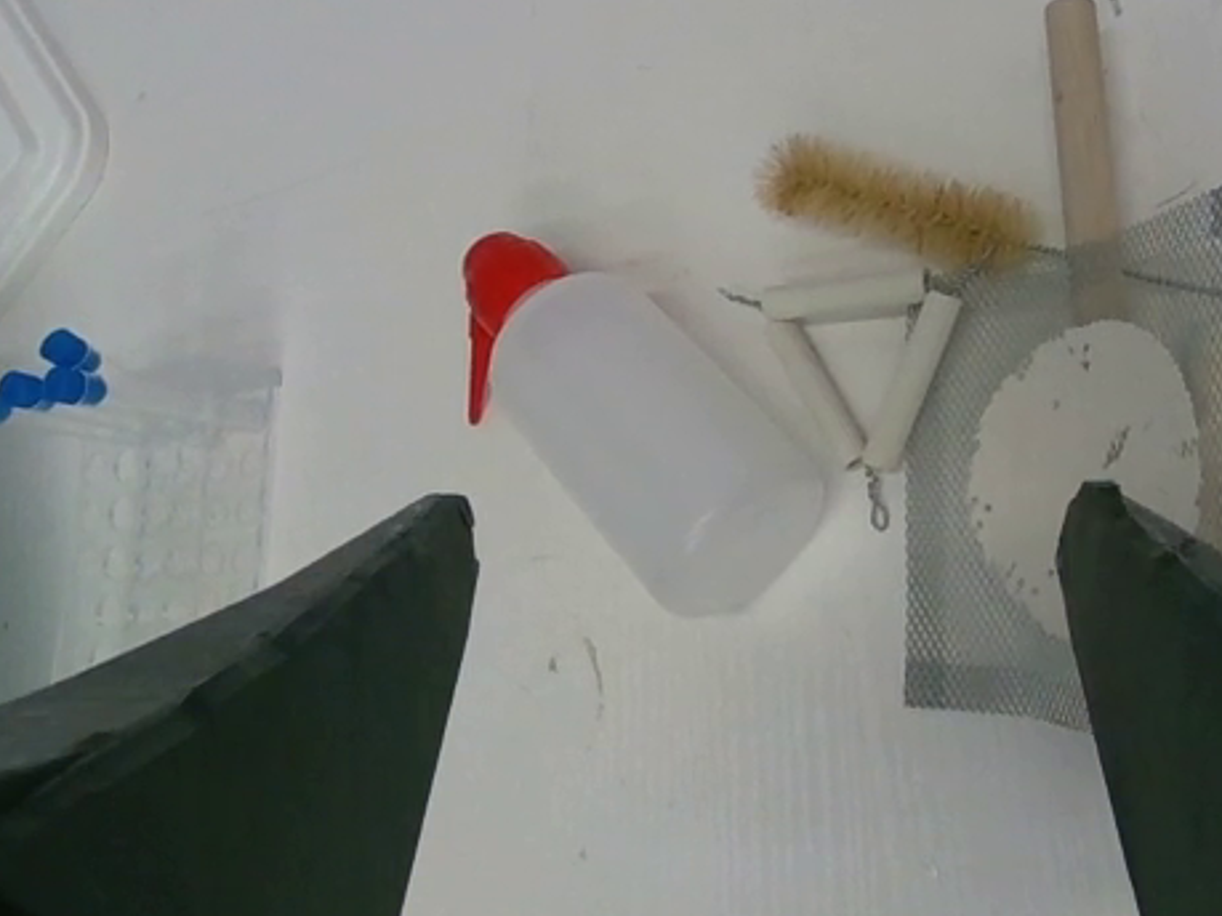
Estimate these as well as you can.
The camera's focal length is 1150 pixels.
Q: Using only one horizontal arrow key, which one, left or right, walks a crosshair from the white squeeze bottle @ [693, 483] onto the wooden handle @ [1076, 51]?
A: right
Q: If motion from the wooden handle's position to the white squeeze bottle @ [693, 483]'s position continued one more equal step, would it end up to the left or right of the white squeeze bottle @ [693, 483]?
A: left
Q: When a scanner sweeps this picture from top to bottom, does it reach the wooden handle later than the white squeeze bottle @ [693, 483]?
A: no
